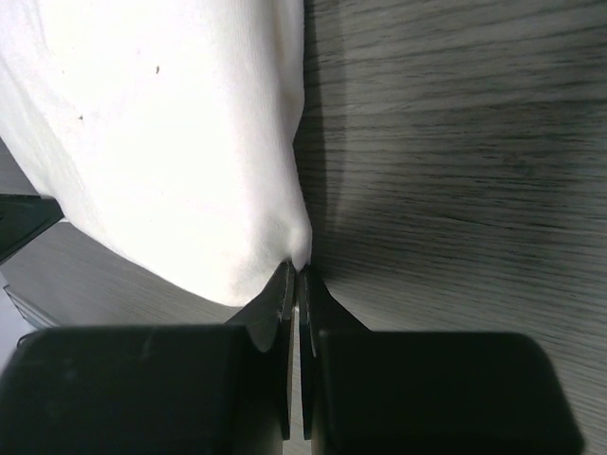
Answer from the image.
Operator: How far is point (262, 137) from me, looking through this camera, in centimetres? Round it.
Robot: Depth: 12 cm.
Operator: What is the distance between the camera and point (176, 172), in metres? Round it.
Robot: Depth: 0.15 m.
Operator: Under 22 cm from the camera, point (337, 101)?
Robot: Yep.
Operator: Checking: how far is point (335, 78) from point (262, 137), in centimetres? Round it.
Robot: That's roughly 3 cm.
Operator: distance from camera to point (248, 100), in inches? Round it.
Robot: I'd say 4 in.
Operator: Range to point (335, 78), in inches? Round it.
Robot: 4 in or so.
